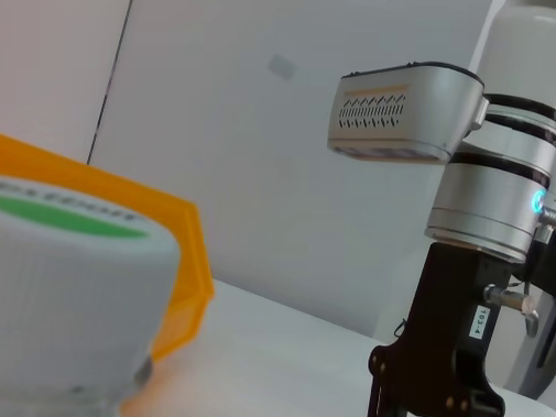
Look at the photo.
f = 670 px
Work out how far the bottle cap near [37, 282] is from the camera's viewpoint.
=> roughly 7.0 cm
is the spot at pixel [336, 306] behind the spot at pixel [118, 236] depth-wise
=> yes
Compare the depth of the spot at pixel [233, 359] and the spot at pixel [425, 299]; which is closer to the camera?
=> the spot at pixel [425, 299]
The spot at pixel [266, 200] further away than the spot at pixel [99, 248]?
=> yes
